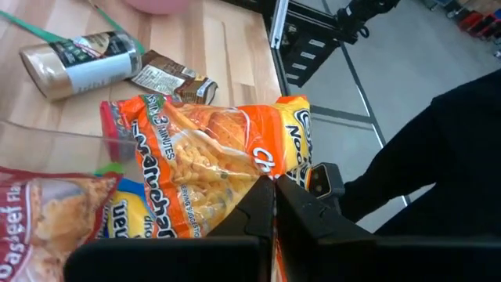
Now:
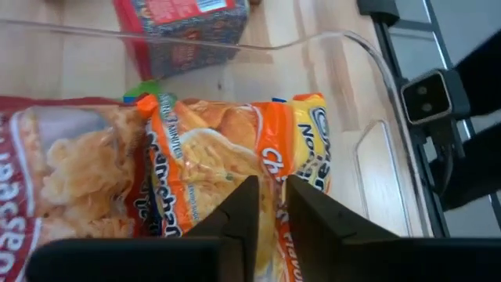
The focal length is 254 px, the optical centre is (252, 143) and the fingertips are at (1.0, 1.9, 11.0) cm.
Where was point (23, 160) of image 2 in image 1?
[29, 211]
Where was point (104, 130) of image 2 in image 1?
[80, 195]
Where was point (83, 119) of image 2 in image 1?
[68, 187]
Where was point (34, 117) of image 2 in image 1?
[39, 186]
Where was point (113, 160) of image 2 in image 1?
[82, 214]
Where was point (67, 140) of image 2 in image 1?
[57, 200]
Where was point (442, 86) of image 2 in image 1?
[325, 175]
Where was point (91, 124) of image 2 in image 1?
[72, 191]
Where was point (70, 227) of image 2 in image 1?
[48, 253]
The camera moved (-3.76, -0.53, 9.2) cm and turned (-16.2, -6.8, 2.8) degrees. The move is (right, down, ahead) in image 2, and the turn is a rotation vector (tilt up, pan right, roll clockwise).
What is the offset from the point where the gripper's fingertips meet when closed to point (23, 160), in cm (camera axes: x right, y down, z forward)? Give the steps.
Match in image 1: (29, 211)
Lens distortion: small
Without the rotation = (29, 211) rotated by (16.2, 6.8, -2.8) degrees = (86, 144)
Parallax in x = 86 - 23 = 63 px
Pixels from centre = 86 - 252 = -166 px
Depth = (focal length * move right - pixels from centre * move ahead) / parallax = (254 * (-3.76) - (-166) * 9.2) / 63 = (-955.04 - (-1527.2)) / 63 = 572.16 / 63 = 9.1 cm
Right of the camera = (x - centre x) * depth / focal length = (23 - 252) * 9.1 / 254 = -8.2 cm
Down from the camera = (y - centre y) * depth / focal length = (160 - 143) * 9.1 / 254 = 0.6 cm
Offset = (right, down, depth) - fingertips = (-8.2, 0.6, 9.1) - (1.0, 1.9, 11.0) = (-9.2, -1.3, -1.9) cm
Between the fingers? no
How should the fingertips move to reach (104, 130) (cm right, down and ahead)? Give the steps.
Match in image 1: (80, 195)
Lens distortion: small, but the point shifts too little to triangulate reliably
Estimated depth: about 11.3 cm
Right of the camera = (x - centre x) * depth / focal length = (104 - 252) * 11.3 / 254 = -6.6 cm
Down from the camera = (y - centre y) * depth / focal length = (130 - 143) * 11.3 / 254 = -0.6 cm
Offset = (right, down, depth) - fingertips = (-6.6, -0.6, 11.3) - (1.0, 1.9, 11.0) = (-7.6, -2.5, 0.3) cm
Between the fingers? no
